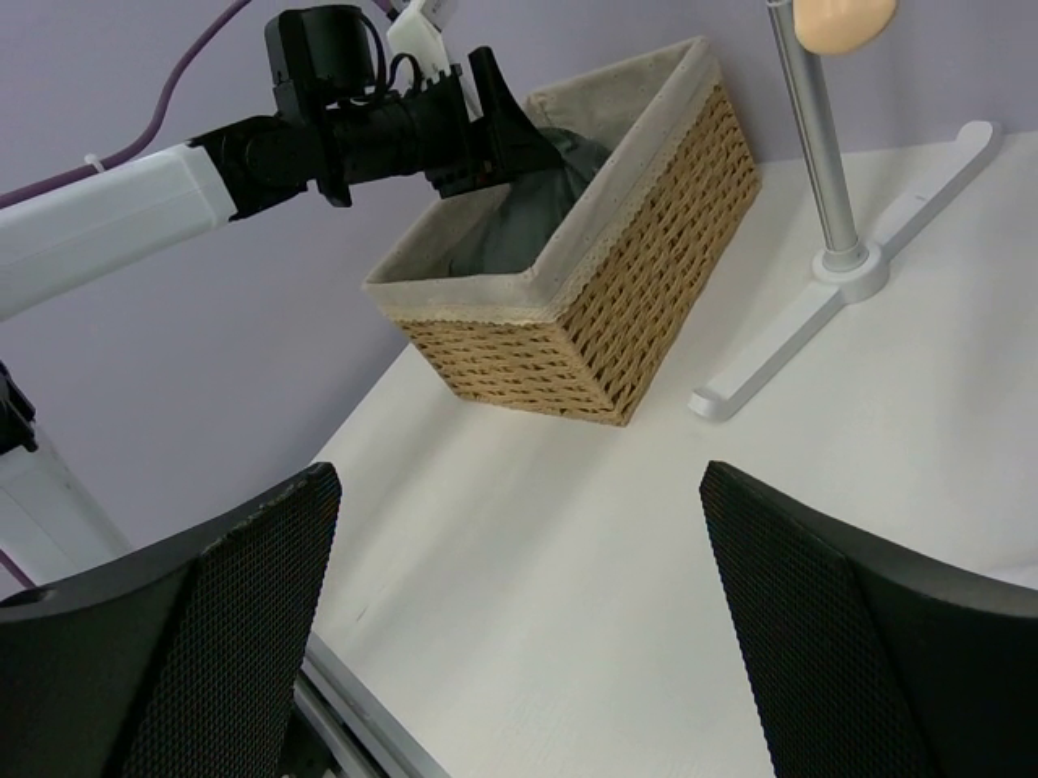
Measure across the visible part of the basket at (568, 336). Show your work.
Physical size ≈ 41.6 cm
Edge pixels: (458, 392), (725, 96)
Apparent size = √((725 - 458)² + (392 - 96)²) = 399 px
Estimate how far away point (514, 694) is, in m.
0.47
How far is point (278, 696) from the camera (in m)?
0.11
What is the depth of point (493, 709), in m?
0.47
